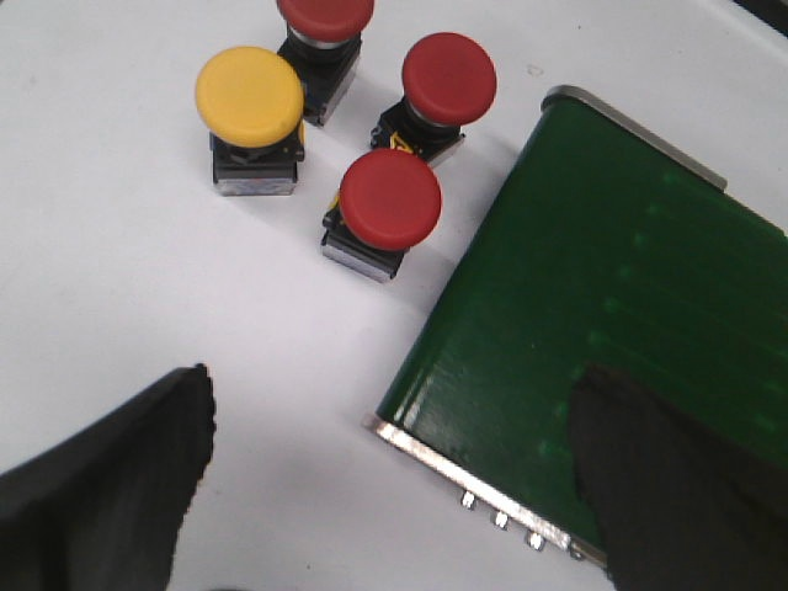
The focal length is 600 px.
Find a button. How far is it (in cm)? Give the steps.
Pixel: (389, 190)
Edge pixels: (340, 200), (441, 200)
Size in the image = 441 - 340 = 101 px
Actual size ≈ 3.8 cm
Distance from the camera = focal length · actual size / size in the image = 600 · 3.8 / 101 = 22.6 cm
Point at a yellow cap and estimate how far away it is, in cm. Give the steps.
Pixel: (250, 92)
Edge pixels: (196, 97), (303, 97)
Size in the image = 303 - 196 = 107 px
Actual size ≈ 3.8 cm
Distance from the camera = focal length · actual size / size in the image = 600 · 3.8 / 107 = 21.3 cm
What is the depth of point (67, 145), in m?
0.277
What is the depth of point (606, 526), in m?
0.100
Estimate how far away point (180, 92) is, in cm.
29.3
